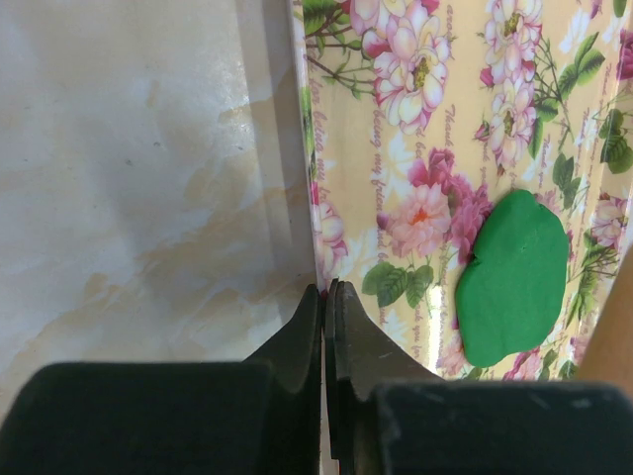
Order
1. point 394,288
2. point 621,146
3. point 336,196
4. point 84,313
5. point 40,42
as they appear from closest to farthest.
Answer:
point 40,42 → point 84,313 → point 336,196 → point 394,288 → point 621,146

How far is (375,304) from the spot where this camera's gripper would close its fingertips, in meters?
0.027

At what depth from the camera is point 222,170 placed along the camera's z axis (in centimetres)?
12.4

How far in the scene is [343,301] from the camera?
0.417 ft

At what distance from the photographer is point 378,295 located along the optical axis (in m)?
0.168

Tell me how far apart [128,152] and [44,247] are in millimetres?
31

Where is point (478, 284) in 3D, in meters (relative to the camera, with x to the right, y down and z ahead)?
(0.075, 0.022, 0.195)

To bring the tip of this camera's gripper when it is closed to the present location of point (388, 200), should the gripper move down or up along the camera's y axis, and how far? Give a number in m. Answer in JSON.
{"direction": "up", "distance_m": 0.033}

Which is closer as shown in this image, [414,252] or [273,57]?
[273,57]

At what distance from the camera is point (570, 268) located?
25.1cm

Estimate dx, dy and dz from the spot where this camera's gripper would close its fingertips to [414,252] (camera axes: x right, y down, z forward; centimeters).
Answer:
(3.4, -1.3, 2.3)

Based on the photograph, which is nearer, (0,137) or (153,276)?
(0,137)

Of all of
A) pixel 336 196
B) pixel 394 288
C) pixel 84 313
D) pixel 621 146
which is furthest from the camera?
pixel 621 146

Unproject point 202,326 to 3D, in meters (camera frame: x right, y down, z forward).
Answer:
(-0.036, 0.028, 0.135)

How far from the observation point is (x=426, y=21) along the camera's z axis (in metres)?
0.143

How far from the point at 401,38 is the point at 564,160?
0.414 ft

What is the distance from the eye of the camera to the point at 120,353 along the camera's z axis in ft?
0.407

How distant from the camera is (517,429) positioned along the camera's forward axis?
0.031 meters

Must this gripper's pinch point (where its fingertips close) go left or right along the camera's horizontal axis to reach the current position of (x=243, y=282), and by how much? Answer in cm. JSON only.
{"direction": "left", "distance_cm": 2.9}

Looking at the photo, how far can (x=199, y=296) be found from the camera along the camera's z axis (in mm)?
132

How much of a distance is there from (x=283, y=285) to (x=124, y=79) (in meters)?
0.078

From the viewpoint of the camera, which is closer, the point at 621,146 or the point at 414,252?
the point at 414,252

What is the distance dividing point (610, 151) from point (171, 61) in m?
0.239

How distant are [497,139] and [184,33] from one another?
0.132m

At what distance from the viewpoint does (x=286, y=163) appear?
0.134 metres

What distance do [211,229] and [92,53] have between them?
0.053 metres

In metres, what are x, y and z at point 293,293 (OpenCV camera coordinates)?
(-0.008, 0.020, 0.150)
